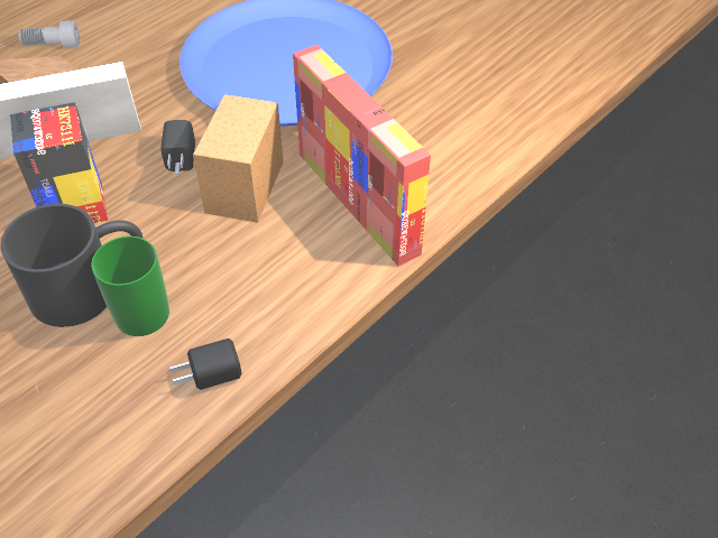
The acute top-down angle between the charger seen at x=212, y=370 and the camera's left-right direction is 20 deg.
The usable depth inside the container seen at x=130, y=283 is 70 millimeters.
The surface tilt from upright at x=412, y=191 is 0 deg.
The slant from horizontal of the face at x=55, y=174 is 90 deg.
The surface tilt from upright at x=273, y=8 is 57 deg.
